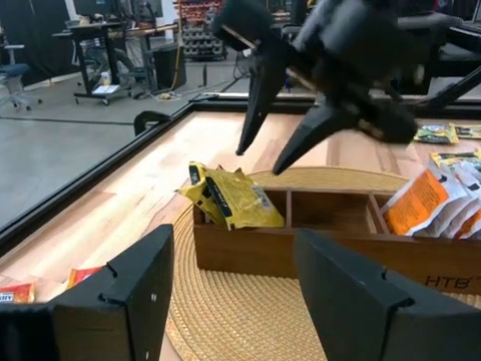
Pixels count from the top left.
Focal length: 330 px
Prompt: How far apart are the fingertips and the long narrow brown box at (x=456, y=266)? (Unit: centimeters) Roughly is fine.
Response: 22 centimeters

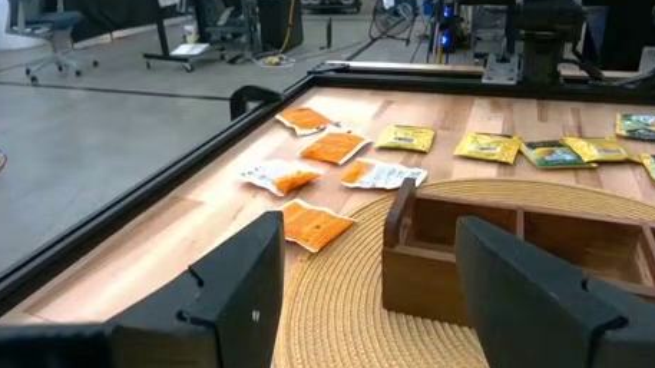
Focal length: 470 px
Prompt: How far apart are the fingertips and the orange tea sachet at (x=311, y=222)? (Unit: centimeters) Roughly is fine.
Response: 30 centimeters

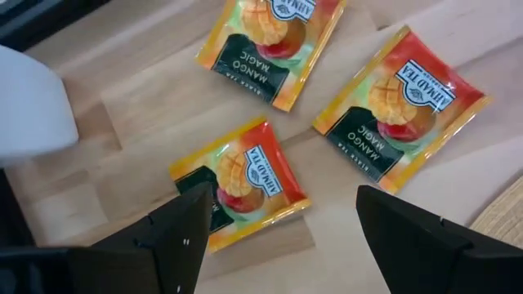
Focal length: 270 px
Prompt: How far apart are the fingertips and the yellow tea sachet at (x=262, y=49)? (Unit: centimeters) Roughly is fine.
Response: 11 centimeters

